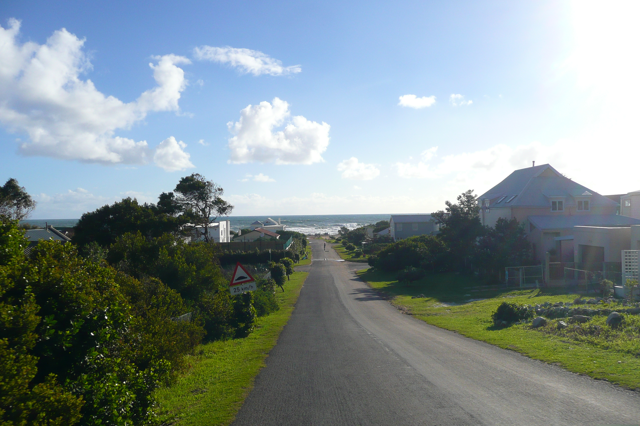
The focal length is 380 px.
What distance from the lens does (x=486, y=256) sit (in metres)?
27.8

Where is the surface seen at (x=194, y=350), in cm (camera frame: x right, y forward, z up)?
(-381, 1145, -419)

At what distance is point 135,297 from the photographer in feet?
34.2

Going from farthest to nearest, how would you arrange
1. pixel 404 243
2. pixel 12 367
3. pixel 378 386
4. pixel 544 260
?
pixel 404 243, pixel 544 260, pixel 378 386, pixel 12 367

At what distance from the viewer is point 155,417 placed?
6219 mm

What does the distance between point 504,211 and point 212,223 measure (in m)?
37.1

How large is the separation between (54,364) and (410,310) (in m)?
17.5

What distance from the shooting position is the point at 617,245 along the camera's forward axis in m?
21.8

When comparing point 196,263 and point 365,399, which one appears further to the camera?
point 196,263

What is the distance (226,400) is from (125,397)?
2.25 metres

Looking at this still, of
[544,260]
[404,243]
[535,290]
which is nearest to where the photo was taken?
[535,290]

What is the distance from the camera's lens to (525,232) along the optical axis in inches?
1310

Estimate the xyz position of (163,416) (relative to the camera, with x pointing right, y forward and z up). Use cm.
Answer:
(-278, 671, -363)

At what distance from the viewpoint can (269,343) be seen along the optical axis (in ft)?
41.6

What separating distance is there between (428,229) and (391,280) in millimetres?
32975

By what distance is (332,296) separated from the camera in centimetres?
2539

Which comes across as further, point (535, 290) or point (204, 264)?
point (535, 290)

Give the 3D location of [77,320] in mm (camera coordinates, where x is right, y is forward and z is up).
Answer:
(-3178, 4957, -1413)

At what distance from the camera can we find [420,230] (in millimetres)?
65312

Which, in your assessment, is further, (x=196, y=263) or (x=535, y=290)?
(x=535, y=290)

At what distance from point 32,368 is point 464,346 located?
10305 mm

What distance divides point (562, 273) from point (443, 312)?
10141 millimetres

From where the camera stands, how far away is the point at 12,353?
380cm
